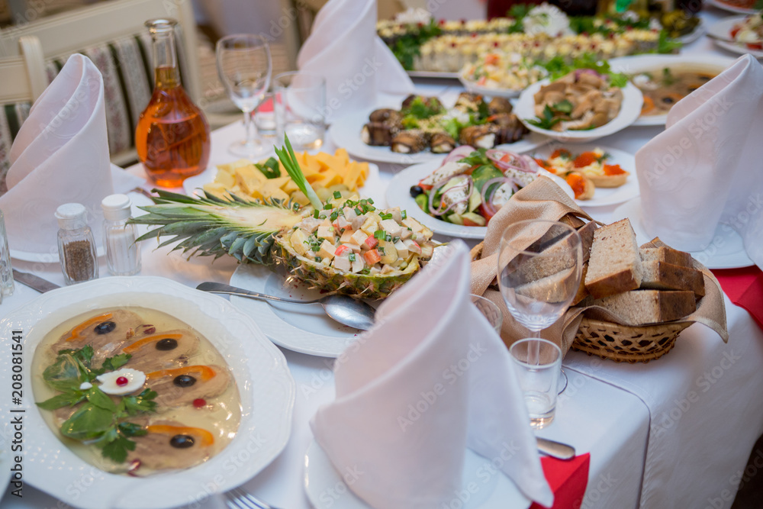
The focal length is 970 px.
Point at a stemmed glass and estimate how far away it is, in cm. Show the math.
Location: (539, 274)
Edges: (531, 413), (540, 220)
Span in the image = sqrt((540 - 531)^2 + (413 - 220)^2) = 193 px
Real span: about 16.4 cm
Depth = focal length * real span / span in the image = 970 * 16.4 / 193 = 82.4 cm
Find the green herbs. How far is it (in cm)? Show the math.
Location: (95, 403)
Edges: (56, 359), (133, 449)
Span in the image = sqrt((133 - 56)^2 + (449 - 359)^2) = 118 px
Real span: about 10.3 cm
Depth = focal length * real span / span in the image = 970 * 10.3 / 118 = 84.7 cm
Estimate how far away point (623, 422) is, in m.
0.89
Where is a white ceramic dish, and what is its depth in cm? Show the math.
Location: (385, 154)
Edges: (332, 139), (547, 142)
Span in the image = sqrt((547 - 332)^2 + (142 - 139)^2) = 215 px
Real span: about 31.2 cm
Depth = focal length * real span / span in the image = 970 * 31.2 / 215 = 140.8 cm
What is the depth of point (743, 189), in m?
1.14
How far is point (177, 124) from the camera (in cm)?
124.4
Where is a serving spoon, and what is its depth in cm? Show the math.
Location: (329, 303)
Edges: (199, 285), (373, 315)
Span in the image = sqrt((373 - 199)^2 + (315 - 285)^2) = 177 px
Real span: about 18.1 cm
Depth = focal length * real span / span in the image = 970 * 18.1 / 177 = 99.2 cm
